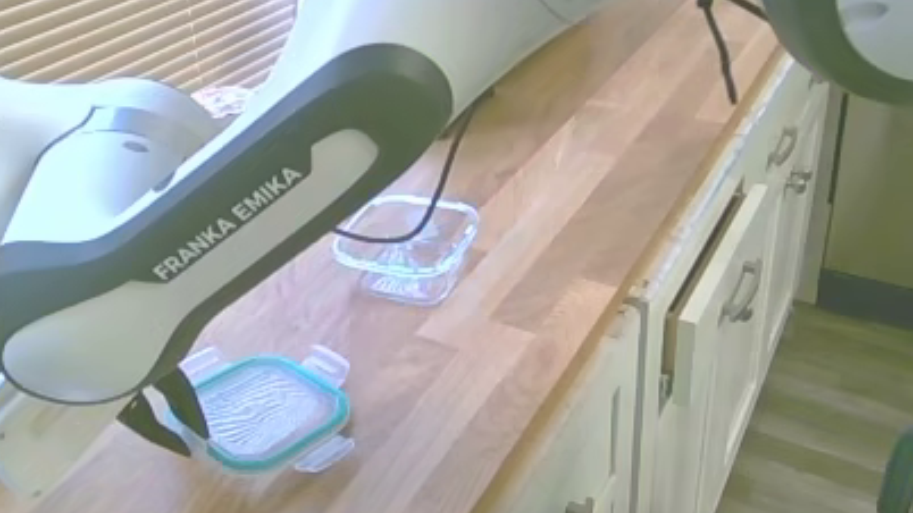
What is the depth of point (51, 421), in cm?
56.3
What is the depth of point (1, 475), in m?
0.545
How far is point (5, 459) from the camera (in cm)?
54.3
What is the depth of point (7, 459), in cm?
54.4
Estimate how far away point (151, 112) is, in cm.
47.6
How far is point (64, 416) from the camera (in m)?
0.570
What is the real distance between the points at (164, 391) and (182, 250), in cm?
31.0
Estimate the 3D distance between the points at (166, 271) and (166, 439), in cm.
33.0
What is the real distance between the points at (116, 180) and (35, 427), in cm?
22.2
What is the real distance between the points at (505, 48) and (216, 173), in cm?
13.1
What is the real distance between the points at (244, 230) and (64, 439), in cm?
29.5
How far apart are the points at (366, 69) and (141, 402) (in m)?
0.394
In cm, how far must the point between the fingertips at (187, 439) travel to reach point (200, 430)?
1.6
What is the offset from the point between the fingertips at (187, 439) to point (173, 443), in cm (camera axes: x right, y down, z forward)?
-0.3, -0.5, -2.6
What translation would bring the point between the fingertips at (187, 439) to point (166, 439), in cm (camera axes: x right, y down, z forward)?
-0.6, -1.1, -3.3
